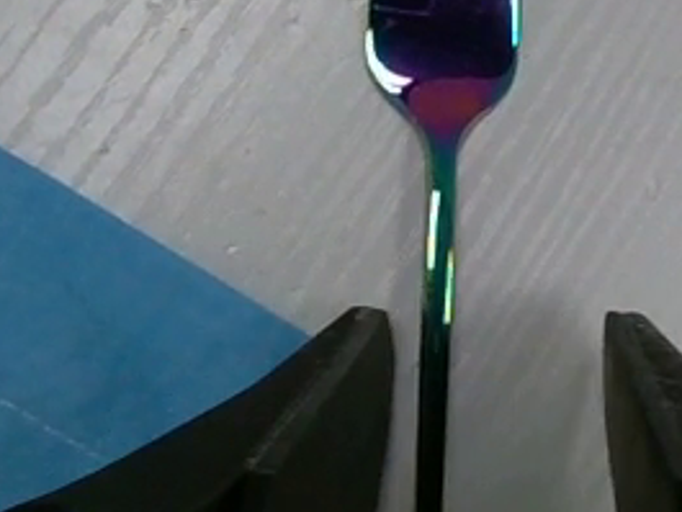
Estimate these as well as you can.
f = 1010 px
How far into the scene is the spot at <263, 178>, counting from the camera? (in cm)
Approx. 15.3 cm

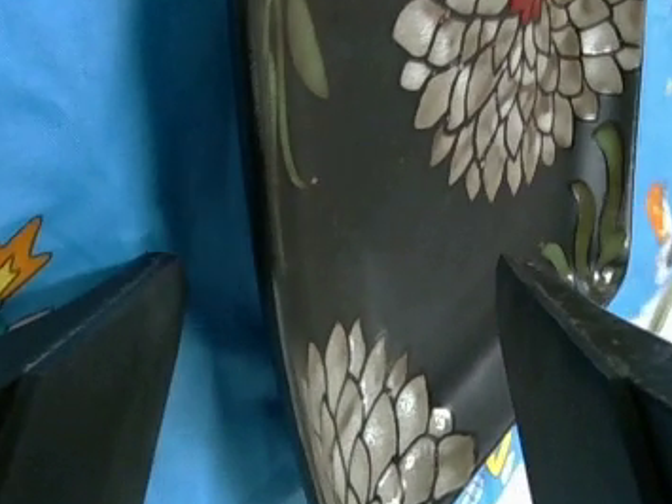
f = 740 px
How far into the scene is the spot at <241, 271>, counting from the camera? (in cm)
Approx. 16.9 cm

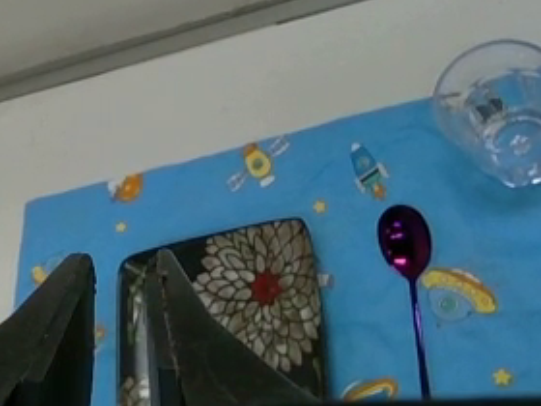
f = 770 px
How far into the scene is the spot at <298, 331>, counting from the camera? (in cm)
Approx. 61.9 cm

